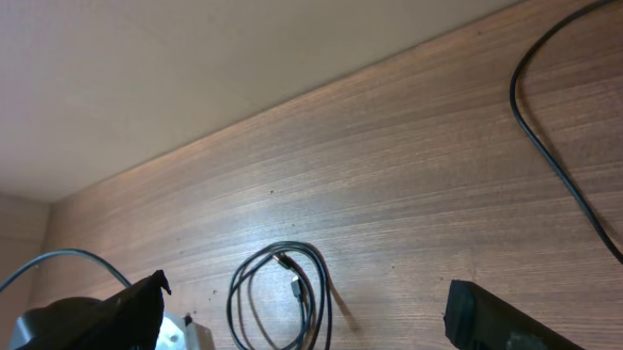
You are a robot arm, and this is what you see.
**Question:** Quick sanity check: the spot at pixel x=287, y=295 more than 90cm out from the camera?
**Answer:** no

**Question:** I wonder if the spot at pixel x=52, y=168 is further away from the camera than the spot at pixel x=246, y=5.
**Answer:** yes

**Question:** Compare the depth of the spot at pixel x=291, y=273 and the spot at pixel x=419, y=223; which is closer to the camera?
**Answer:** the spot at pixel x=419, y=223

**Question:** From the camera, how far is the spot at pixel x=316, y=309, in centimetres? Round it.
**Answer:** about 46cm

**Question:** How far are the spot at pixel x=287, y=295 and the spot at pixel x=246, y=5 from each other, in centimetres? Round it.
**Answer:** about 39cm

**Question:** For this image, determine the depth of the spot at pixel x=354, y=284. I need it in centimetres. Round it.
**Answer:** about 44cm

